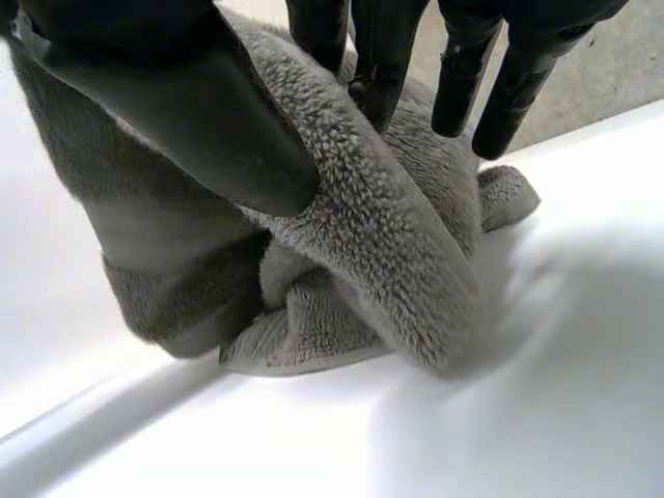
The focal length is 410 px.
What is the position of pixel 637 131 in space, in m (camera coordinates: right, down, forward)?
(0.308, -0.114, 0.403)

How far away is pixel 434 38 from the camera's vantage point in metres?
0.67

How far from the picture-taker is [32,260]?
52.1 centimetres

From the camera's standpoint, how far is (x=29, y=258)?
51.9 cm

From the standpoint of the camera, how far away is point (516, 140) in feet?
2.12

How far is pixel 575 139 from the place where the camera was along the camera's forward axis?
509 mm

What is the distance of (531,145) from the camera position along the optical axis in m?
0.63

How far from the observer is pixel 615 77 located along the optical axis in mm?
520

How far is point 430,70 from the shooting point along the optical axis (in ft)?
2.31

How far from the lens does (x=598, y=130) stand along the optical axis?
49.7 centimetres

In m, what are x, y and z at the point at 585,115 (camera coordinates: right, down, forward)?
(0.358, -0.181, 0.563)
